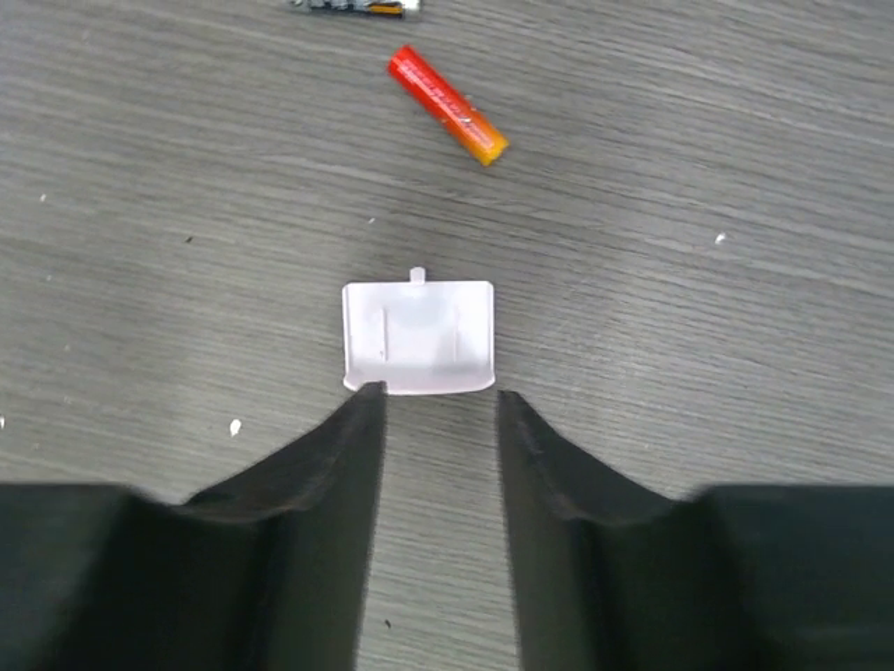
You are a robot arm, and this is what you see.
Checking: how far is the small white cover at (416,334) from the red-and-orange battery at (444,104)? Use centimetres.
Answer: 7.1 centimetres.
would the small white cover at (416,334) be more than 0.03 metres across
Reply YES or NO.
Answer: YES.
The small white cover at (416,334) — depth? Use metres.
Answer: 0.178 metres.
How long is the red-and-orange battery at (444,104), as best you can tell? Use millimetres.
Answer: 42 millimetres.
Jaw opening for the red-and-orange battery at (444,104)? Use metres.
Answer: 0.010 metres.
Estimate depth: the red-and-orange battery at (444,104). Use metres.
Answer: 0.161 metres.
